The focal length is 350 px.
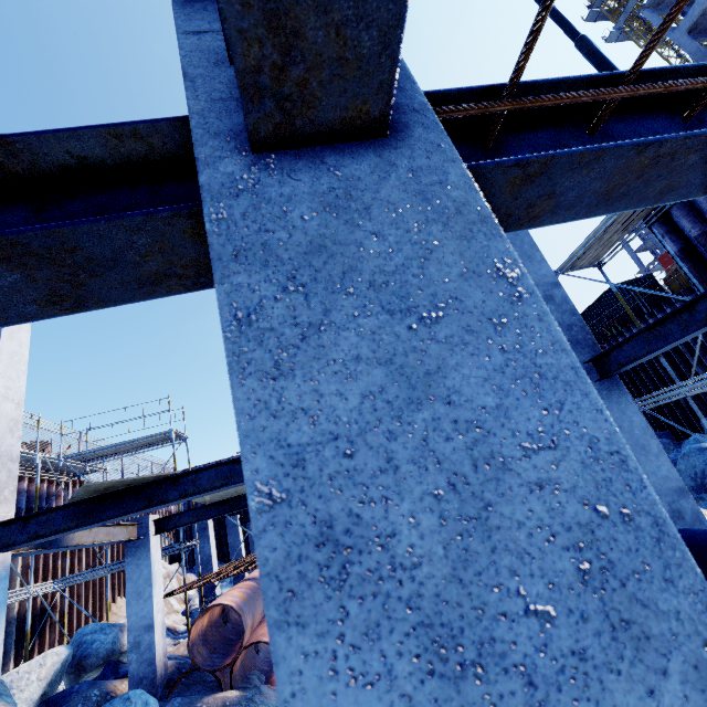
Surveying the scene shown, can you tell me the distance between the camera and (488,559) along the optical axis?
0.50 metres

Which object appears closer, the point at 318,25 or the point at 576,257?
the point at 318,25

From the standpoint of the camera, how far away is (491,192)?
44.9 inches

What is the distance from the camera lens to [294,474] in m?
0.53

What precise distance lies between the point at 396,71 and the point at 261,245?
1.52 feet

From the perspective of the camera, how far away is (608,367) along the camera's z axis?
605cm

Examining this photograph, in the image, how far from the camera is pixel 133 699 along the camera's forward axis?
594 cm

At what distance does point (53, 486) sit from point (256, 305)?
62.4ft

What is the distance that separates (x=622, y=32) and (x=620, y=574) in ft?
203

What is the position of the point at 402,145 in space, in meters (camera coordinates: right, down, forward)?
(0.12, -0.50, 0.86)

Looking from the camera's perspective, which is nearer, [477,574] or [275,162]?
[477,574]

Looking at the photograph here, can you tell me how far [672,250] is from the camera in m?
8.47

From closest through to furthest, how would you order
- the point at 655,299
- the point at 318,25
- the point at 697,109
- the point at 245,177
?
the point at 318,25
the point at 245,177
the point at 697,109
the point at 655,299

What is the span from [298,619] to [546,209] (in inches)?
57.0

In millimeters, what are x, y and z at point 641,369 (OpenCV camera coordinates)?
(14971, 833, 18391)

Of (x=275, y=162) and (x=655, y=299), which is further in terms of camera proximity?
(x=655, y=299)

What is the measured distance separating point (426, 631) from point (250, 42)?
97 cm

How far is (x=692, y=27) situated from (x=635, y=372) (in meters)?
28.5

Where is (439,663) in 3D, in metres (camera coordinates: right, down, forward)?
(0.11, 0.39, 0.45)

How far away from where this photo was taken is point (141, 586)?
8.66 m

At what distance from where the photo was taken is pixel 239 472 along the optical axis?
5.46 meters

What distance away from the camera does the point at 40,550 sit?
581cm

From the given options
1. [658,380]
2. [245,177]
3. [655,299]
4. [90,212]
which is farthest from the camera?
[655,299]
